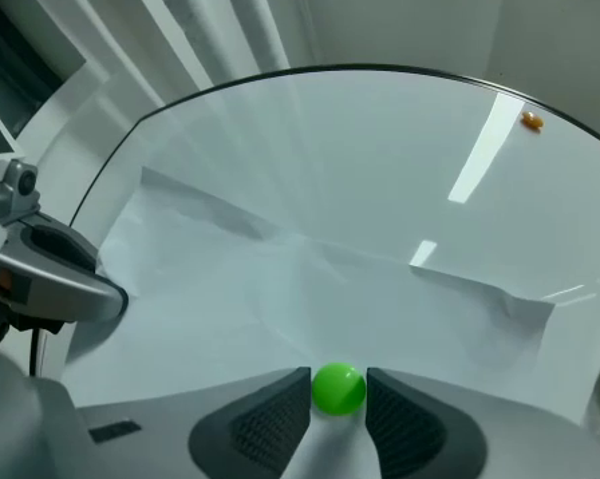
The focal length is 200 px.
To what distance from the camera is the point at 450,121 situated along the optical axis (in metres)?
0.171

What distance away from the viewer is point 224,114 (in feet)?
0.981

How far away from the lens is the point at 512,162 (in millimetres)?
129

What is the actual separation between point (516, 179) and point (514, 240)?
6.9cm

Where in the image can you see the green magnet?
[336, 388]

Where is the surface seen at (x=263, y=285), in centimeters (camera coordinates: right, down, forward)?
(-2.7, 3.3, 14.7)

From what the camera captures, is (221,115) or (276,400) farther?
(221,115)

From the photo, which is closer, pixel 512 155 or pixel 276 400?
pixel 276 400

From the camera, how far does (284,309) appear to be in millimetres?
135

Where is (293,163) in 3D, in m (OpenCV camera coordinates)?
(-0.007, -0.074, 0.197)

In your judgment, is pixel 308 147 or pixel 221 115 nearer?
pixel 308 147

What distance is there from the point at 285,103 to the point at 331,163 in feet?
0.488

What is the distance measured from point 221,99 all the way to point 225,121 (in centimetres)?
8.9

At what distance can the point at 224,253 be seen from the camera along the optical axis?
0.541ft

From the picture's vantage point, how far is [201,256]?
16.9 cm

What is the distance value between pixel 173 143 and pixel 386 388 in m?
0.413

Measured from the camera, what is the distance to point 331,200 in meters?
0.165

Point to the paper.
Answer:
(308, 296)

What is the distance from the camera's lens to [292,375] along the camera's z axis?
0.093m
